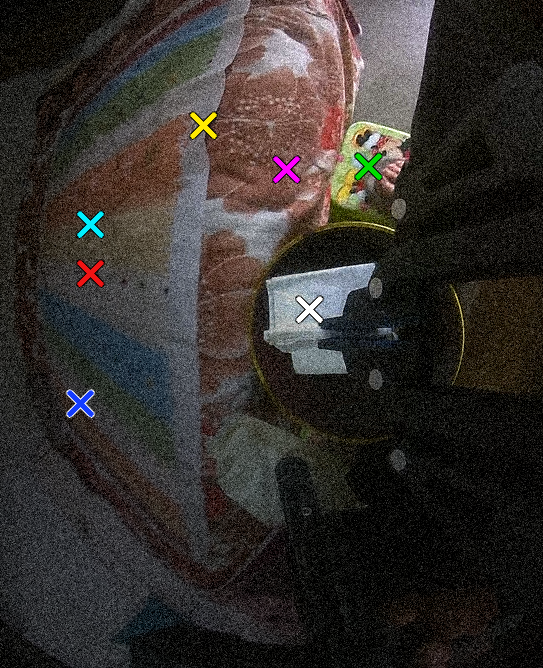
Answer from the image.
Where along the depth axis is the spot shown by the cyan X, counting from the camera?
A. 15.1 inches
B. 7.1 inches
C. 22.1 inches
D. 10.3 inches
A
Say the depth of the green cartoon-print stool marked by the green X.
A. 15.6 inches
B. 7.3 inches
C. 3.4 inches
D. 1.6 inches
A
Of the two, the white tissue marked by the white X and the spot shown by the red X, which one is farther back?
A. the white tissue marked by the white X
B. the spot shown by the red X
B
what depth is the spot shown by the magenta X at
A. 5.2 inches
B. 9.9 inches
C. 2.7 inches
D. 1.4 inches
B
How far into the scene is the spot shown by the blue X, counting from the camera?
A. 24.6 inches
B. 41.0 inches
A
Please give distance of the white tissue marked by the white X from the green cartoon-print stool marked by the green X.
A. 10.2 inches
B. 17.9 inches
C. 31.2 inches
B
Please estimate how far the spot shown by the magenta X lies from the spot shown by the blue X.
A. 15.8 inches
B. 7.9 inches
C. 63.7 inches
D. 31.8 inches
D
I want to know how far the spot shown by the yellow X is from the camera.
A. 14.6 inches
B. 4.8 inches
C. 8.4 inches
C
